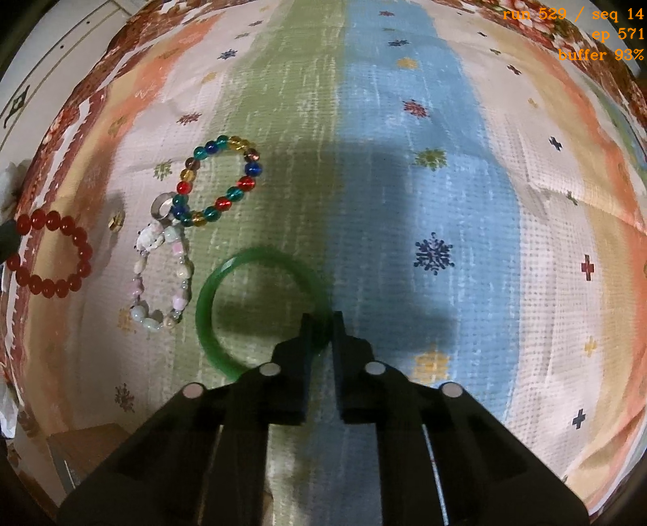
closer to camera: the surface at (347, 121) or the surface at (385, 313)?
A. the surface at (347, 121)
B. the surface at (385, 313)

B. the surface at (385, 313)

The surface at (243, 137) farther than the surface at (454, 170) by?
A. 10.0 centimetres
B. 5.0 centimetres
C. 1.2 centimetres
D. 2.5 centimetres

D. 2.5 centimetres

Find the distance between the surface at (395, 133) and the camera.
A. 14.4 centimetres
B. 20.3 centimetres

A. 14.4 centimetres

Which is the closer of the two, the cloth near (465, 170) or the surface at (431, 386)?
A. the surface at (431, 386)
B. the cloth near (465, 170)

A. the surface at (431, 386)

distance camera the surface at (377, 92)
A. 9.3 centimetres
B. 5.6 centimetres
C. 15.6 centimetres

C. 15.6 centimetres

